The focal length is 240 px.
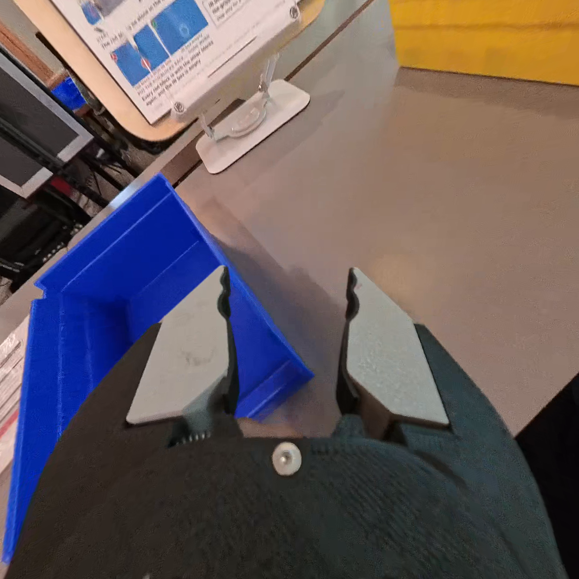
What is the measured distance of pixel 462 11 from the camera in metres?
0.262

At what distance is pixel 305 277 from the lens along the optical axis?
27.4cm

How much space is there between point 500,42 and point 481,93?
42 mm

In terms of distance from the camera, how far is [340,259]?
0.266 m

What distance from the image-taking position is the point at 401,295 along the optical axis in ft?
0.732

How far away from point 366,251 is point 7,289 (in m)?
3.860

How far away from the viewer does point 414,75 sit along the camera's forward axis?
1.140 ft

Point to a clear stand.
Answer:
(250, 131)

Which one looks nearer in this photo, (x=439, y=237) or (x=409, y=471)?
(x=409, y=471)

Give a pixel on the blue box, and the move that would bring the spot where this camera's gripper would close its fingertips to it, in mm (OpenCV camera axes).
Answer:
(125,266), offset (-232, -19, 192)

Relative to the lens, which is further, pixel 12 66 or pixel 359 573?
pixel 12 66

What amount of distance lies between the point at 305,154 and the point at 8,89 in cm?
66.7

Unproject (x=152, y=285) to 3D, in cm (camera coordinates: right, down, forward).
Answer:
(-21.1, -0.6, 37.4)

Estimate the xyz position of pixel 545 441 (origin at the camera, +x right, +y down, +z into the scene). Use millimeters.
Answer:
(260, 155, 247)

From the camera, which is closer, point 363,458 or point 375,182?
point 363,458

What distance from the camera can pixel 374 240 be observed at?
0.851 feet

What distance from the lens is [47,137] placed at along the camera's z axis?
0.582 m

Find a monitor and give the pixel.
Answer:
(31, 125)

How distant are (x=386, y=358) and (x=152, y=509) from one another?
0.219 feet

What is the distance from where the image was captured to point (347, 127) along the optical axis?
35.8cm
